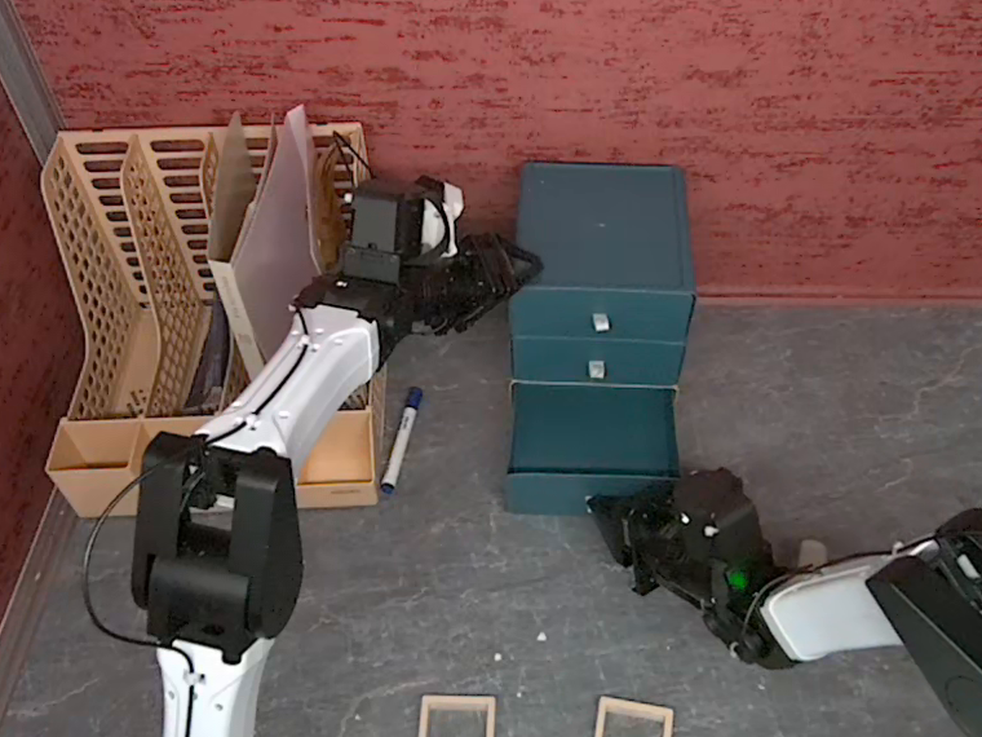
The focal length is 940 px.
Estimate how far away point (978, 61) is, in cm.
99.9
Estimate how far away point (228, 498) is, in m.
0.620
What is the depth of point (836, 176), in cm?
112.0
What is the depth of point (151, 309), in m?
1.050
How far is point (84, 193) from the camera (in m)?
1.059
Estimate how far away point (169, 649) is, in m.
0.606
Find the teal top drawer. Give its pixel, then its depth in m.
(655, 314), 0.962 m
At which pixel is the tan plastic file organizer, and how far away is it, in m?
(132, 208), 0.991 m
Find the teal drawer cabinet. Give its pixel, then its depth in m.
(611, 303), 0.963 m
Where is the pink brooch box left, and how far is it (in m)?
(454, 733), 0.880 m
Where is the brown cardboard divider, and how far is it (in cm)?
(229, 154), 99.5 cm
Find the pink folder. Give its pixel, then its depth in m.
(281, 242), 0.945 m
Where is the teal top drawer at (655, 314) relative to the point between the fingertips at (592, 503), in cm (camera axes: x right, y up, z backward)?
6.4, 19.6, 1.9
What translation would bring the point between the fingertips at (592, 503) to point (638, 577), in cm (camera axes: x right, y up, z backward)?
4.0, -6.2, 7.5
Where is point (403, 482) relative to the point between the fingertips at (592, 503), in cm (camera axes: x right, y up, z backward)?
-20.7, 1.5, -6.7
